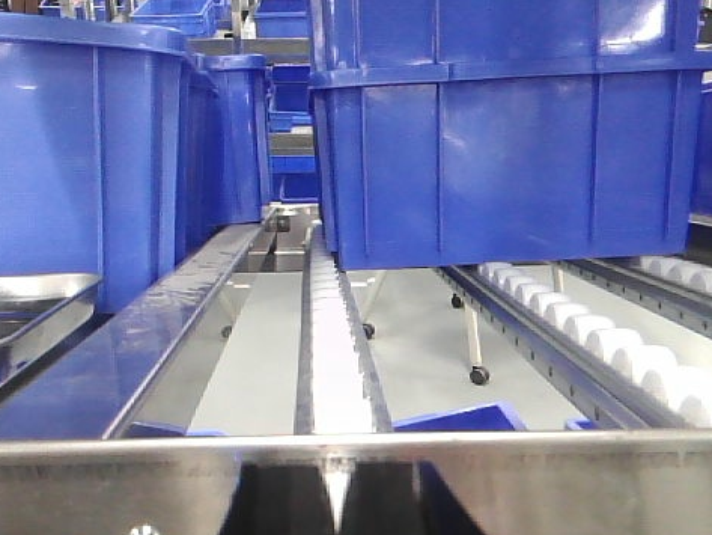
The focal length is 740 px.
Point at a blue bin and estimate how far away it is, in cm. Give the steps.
Pixel: (14, 139)
Edge pixels: (0, 274), (18, 16)
Span in pixels = √((18 - 0)² + (274 - 16)²) = 259 px
Actual span ≈ 15.2 cm
Depth = focal length × actual span / span in pixels = 740 × 15.2 / 259 = 43.4 cm
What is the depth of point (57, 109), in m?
0.45
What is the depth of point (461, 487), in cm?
20.1
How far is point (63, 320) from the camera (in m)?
0.39
